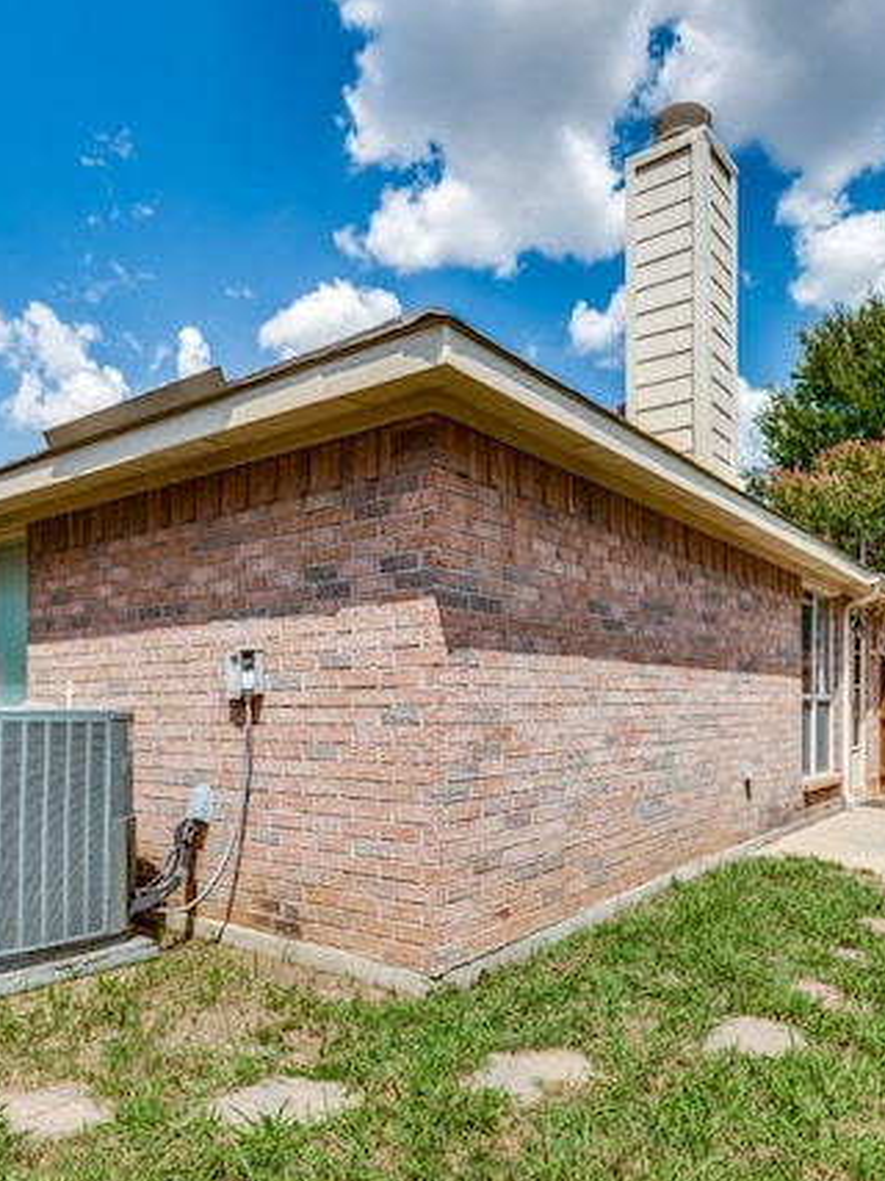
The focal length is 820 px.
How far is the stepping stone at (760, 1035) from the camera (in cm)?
306.1
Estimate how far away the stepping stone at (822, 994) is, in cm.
349.8
